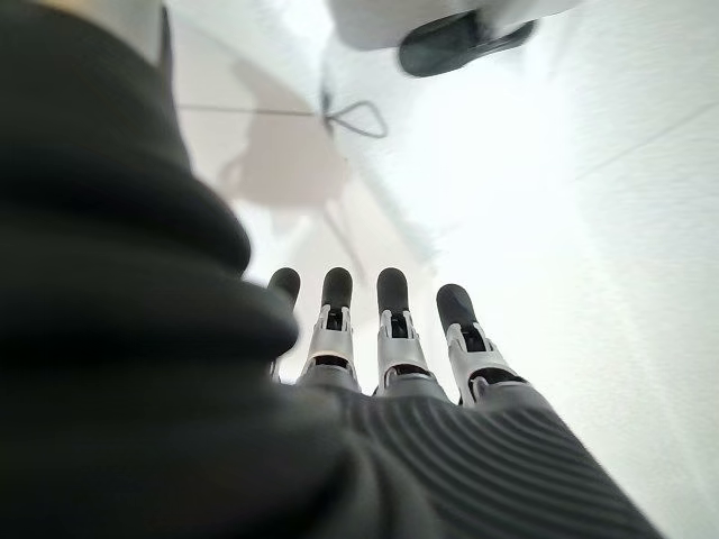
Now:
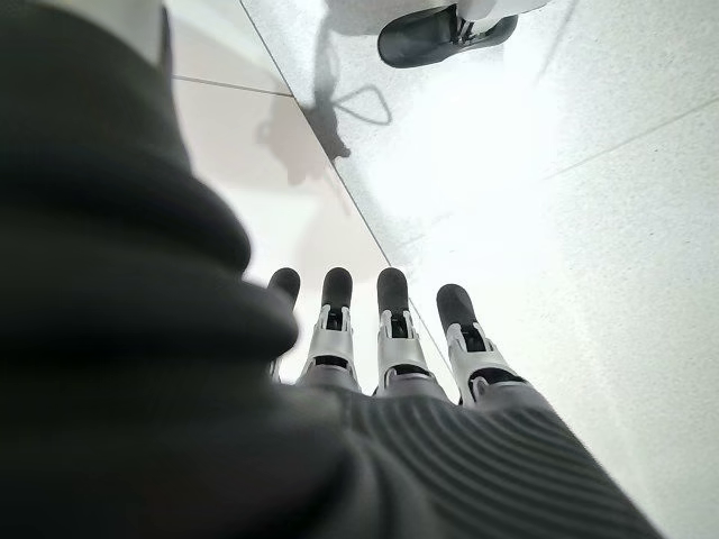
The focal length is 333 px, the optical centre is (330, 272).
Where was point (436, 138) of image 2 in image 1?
[461, 145]
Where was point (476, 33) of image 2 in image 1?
[496, 38]
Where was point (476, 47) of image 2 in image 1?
[496, 51]
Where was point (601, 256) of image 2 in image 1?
[646, 252]
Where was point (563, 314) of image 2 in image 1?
[609, 316]
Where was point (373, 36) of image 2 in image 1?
[391, 48]
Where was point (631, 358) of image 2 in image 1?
[685, 357]
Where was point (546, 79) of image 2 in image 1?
[573, 75]
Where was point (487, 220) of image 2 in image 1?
[520, 223]
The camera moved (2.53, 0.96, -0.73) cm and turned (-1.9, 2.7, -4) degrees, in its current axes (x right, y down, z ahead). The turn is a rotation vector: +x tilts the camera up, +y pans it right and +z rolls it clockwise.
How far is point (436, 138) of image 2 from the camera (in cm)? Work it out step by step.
Match in image 1: (461, 145)
Lens distortion: small
Corrected for the turn = (461, 145) rotated by (1.9, -2.7, 4) degrees = (454, 144)
Parallax in x = 454 - 436 = 18 px
Pixels from centre = 454 - 330 = 124 px
Depth = (focal length × move right - pixels from centre × move ahead) / parallax = (333 × 2.53 - 124 × (-0.73)) / 18 = (842.49 - (-90.52)) / 18 = 933.01 / 18 = 51.8 cm
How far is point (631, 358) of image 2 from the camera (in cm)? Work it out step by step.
Match in image 1: (685, 357)
Lens distortion: too large to triangulate
Depth ≈ 57.8 cm
